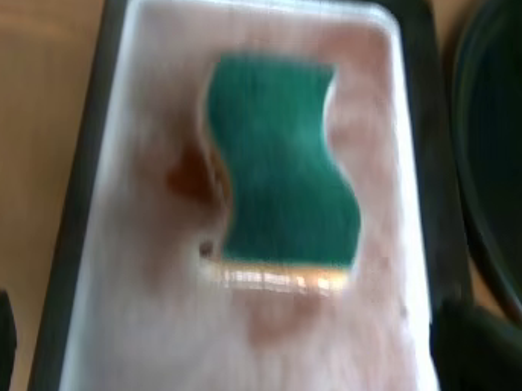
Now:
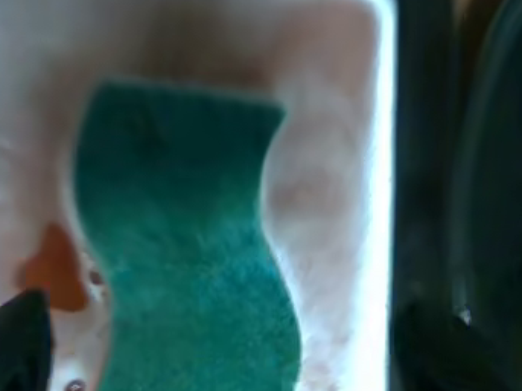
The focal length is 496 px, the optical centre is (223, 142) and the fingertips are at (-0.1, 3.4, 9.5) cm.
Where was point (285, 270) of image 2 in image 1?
[344, 175]
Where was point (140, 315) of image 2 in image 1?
[253, 187]
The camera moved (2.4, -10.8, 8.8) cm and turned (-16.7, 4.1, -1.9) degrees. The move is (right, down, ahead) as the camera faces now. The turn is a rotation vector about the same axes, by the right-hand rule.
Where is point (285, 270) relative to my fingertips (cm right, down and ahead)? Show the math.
Match in image 1: (344, 175)
Lens distortion: small
Corrected for the turn = (344, 175) rotated by (16.7, -4.1, 1.9) degrees = (310, 33)
Shift in y = 33 − 270 = -237 px
Pixels from centre = 33 − 142 = -109 px
Depth = (focal length × move down − pixels from centre × move ahead) / shift = (496 × (-10.8) − (-109) × 8.8) / (-237) = (-5356.8 − (-959.2)) / (-237) = -4397.6 / (-237) = 18.6 cm
Right of the camera = (x − centre x) × depth / focal length = (285 − 223) × 18.6 / 496 = 2.3 cm
Down from the camera = (y − centre y) × depth / focal length = (270 − 142) × 18.6 / 496 = 4.8 cm
From the fingertips = (right, down, depth) − fingertips = (2.3, 4.8, 18.6) − (-0.1, 3.4, 9.5) = (2.4, 1.4, 9.1) cm
Would closing now pinch that exact spot? no
